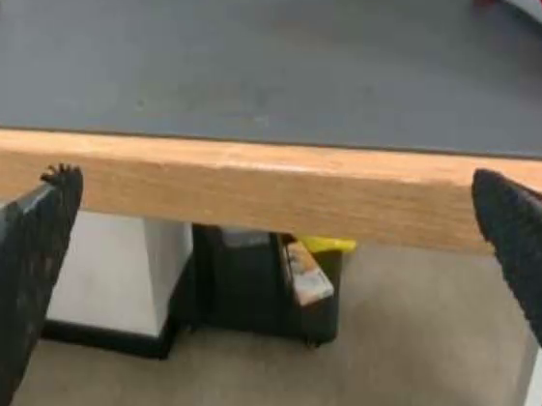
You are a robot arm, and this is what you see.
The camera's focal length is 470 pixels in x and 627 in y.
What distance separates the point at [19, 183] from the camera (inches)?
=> 10.3 inches
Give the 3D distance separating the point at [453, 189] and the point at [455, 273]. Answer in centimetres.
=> 129.7 centimetres
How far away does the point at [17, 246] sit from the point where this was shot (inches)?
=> 3.5 inches
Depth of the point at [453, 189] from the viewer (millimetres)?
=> 219 millimetres
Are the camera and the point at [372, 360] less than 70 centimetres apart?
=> no
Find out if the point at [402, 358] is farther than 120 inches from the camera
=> no
